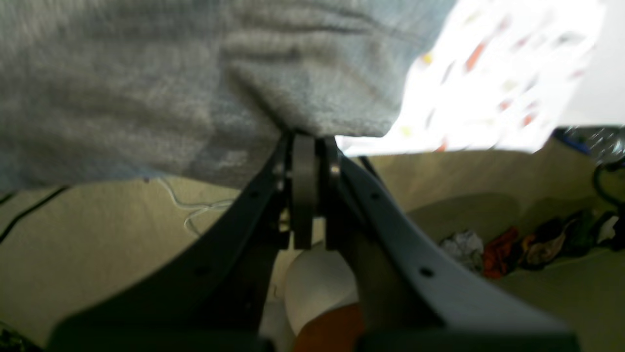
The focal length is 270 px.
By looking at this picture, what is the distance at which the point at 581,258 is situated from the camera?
6.877 feet

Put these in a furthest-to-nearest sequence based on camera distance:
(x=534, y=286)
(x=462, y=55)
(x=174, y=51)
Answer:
(x=534, y=286) → (x=462, y=55) → (x=174, y=51)

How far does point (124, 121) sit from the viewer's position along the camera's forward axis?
0.115 m

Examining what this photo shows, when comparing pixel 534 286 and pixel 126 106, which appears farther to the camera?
pixel 534 286

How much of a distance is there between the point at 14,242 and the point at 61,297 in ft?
1.337

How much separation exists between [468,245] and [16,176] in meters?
2.118

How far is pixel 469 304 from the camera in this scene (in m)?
0.050

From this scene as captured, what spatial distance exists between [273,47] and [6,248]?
1530 mm

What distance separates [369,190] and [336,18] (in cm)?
7.4

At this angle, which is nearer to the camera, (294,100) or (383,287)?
(383,287)

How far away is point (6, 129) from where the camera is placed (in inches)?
4.19

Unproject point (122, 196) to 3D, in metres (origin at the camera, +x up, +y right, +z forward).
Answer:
(-0.078, -0.725, 1.016)

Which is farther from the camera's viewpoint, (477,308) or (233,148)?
(233,148)

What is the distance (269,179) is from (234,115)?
0.143 ft

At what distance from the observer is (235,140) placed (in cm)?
12.3

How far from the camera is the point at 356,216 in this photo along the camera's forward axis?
77 mm

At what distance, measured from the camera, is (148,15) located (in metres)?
0.101

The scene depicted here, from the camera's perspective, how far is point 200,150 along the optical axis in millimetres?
125

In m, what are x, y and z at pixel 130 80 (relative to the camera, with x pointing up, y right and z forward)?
(0.039, -0.074, 0.108)

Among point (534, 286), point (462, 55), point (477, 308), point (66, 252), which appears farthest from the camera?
point (534, 286)

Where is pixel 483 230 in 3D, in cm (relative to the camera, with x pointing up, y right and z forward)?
(-36.0, 113.6, 177.4)

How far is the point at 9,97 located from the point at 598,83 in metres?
0.350

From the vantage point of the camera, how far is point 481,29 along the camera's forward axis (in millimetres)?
151
